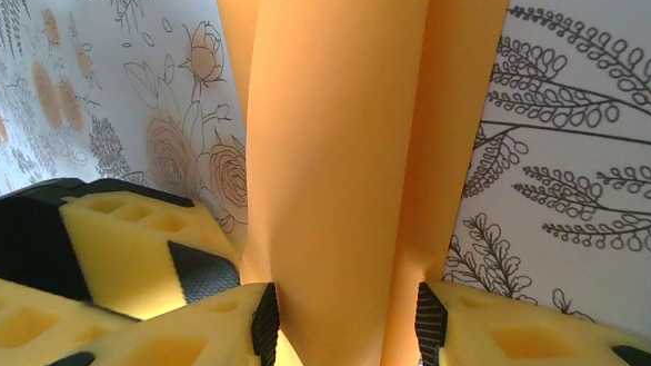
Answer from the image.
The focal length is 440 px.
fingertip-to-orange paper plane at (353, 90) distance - 0.046m.
